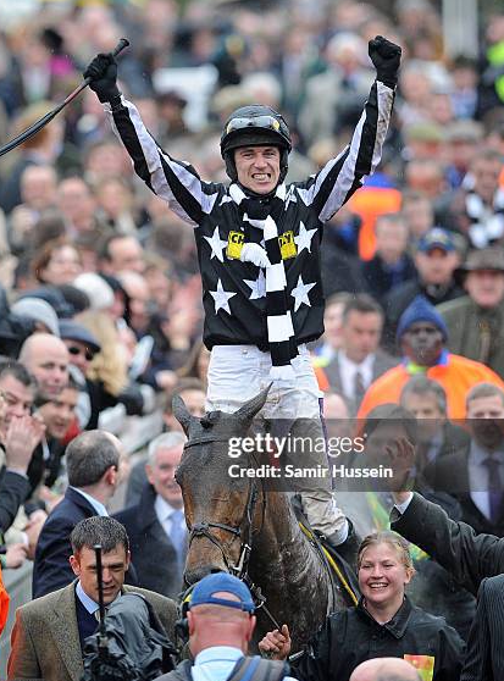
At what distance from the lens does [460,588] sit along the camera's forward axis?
64.6 feet

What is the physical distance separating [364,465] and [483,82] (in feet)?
87.0

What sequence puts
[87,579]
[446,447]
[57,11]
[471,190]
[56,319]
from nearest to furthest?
[87,579], [446,447], [56,319], [471,190], [57,11]

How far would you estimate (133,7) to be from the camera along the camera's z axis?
171 feet

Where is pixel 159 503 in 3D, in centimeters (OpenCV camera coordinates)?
(-52, 91, 2166)

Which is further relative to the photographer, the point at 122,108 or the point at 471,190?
the point at 471,190

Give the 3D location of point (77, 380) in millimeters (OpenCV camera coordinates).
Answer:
(-1110, 252, 24608)

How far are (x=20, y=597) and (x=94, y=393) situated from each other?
4894 millimetres

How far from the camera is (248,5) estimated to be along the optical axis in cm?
5243

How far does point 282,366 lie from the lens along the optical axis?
57.8 ft

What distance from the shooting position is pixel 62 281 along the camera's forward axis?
28.1 metres

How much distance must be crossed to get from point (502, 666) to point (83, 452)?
409cm

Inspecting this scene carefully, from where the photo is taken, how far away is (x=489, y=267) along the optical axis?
2772 cm

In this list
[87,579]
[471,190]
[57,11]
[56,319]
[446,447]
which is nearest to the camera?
[87,579]

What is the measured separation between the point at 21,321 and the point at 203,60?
24.1 m

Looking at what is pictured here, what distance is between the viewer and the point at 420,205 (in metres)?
34.7

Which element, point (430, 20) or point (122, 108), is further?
point (430, 20)

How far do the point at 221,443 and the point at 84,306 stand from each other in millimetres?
11019

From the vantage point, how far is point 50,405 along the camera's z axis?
23.1m

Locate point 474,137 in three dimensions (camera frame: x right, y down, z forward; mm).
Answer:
(2294, -2098, 39969)

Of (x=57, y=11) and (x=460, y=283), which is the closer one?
(x=460, y=283)

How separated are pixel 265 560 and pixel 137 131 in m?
2.22

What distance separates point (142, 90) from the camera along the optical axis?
44.6 meters
